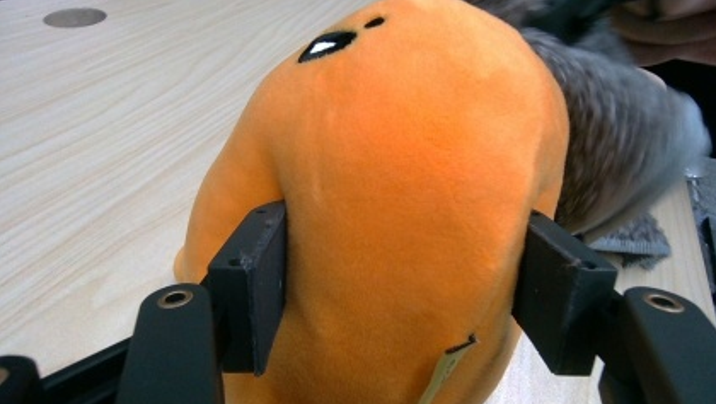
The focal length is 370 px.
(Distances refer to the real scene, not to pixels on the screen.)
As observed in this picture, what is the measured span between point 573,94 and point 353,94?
81mm

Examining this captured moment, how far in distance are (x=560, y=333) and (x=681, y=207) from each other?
236mm

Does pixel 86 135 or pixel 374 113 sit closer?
pixel 374 113

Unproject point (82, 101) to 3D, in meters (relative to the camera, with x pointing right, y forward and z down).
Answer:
(-0.190, 0.255, -0.070)

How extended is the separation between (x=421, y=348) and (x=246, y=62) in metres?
0.299

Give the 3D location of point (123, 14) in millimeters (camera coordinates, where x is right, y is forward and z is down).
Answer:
(-227, 358, -182)

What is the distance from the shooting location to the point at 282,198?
0.300 feet

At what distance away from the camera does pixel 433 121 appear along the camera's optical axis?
72mm

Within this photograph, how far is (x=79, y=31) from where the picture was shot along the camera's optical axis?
32.6cm

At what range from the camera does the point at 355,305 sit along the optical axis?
7.8 cm

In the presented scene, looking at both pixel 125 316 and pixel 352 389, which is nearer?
pixel 352 389

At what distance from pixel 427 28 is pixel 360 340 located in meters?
0.069

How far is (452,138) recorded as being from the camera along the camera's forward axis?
7.1 cm

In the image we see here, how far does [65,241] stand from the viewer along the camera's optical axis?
6.93 inches

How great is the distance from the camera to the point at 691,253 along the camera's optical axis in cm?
20.5

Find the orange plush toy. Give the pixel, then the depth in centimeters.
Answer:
(408, 195), 7.2 centimeters

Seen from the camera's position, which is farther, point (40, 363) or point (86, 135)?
point (86, 135)

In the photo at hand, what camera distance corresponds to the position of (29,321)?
0.488 feet
